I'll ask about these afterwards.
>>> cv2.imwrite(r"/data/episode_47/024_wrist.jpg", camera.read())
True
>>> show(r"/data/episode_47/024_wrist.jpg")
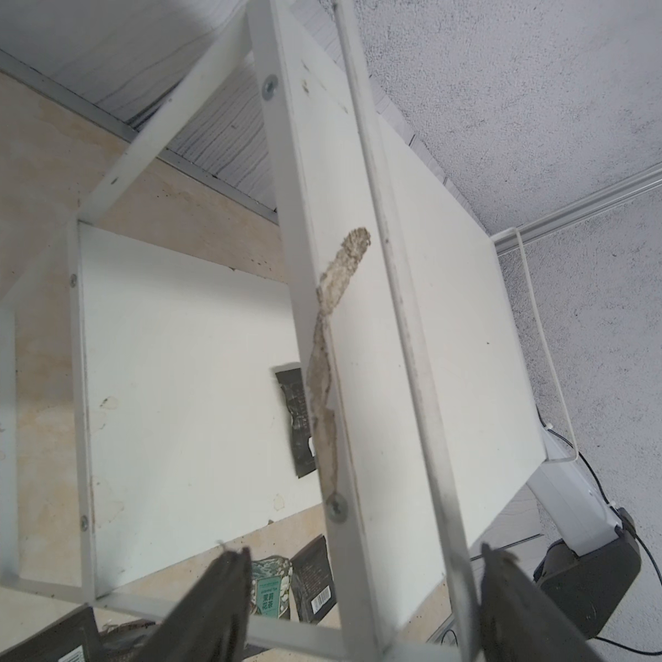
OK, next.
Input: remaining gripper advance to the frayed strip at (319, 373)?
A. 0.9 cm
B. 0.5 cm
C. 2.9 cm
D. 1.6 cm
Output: C
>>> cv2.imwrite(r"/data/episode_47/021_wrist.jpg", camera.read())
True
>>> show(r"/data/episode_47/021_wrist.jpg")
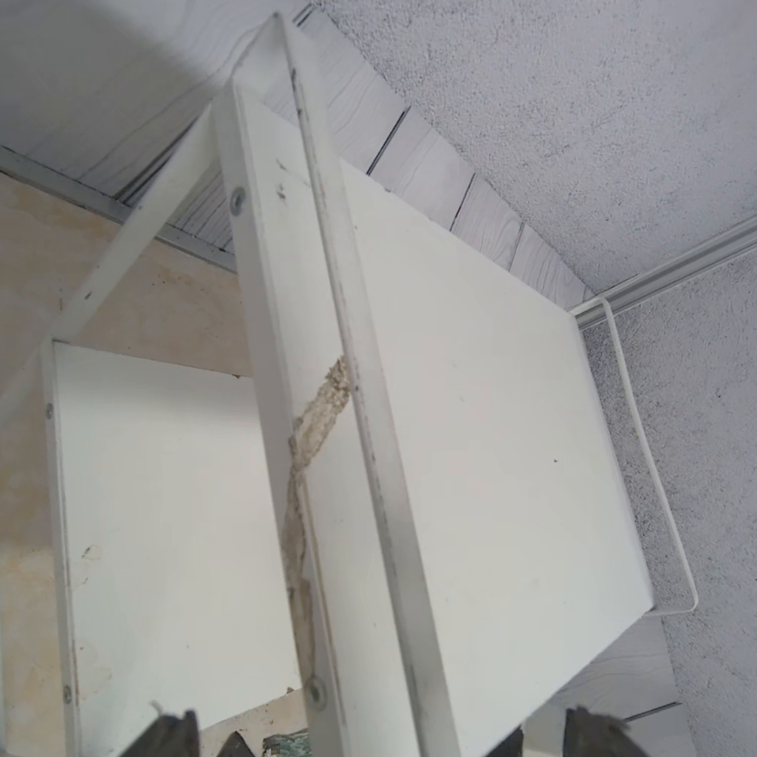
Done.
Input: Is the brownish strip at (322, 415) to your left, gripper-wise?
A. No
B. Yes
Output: B
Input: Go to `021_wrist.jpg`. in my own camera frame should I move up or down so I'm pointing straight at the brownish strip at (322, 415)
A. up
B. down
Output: A
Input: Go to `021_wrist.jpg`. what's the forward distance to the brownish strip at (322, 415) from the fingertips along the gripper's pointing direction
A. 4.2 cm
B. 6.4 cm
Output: B
